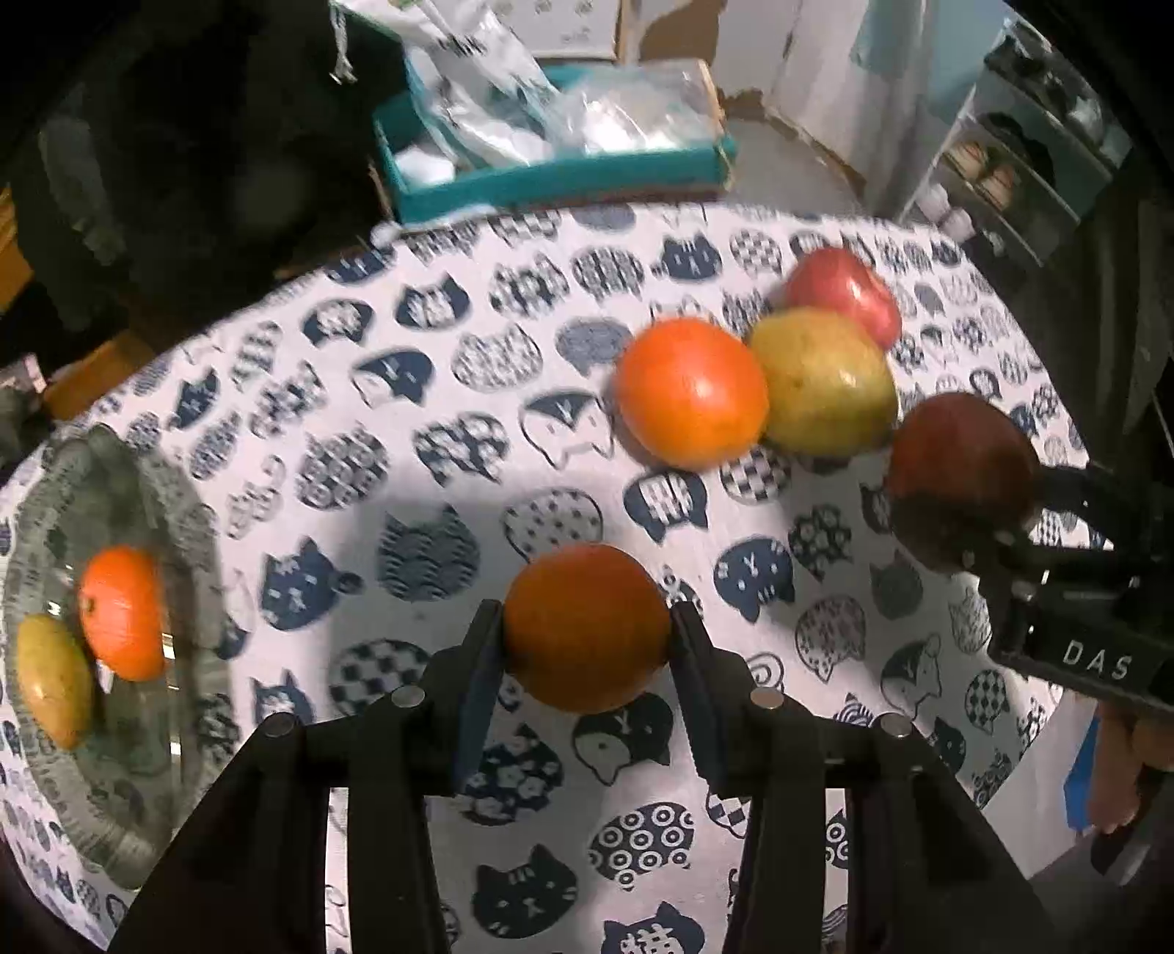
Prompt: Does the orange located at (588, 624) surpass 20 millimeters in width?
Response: Yes.

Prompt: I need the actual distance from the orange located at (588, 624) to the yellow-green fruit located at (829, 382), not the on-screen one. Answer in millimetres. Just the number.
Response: 142

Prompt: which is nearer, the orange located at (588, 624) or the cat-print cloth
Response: orange

